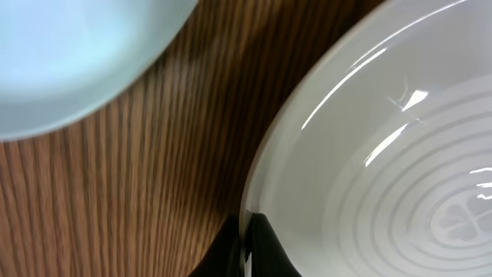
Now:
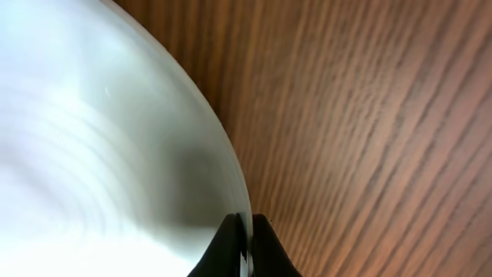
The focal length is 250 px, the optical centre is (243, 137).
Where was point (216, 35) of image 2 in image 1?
moved
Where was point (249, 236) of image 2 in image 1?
on the gripper
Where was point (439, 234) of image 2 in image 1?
out of view
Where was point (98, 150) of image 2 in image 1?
out of view
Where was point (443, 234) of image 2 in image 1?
out of view
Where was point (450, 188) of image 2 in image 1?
out of view
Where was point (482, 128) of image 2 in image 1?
out of view
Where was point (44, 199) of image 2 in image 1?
out of view
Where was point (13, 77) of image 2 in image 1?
out of view
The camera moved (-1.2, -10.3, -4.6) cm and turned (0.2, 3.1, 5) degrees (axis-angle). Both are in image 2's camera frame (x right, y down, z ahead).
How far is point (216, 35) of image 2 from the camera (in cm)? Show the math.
In image 1: it moved, so can't triangulate
Depth ≈ 7.6 cm
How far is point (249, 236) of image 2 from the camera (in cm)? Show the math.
In image 1: it moves with the camera, so can't triangulate
Depth ≈ 8.9 cm
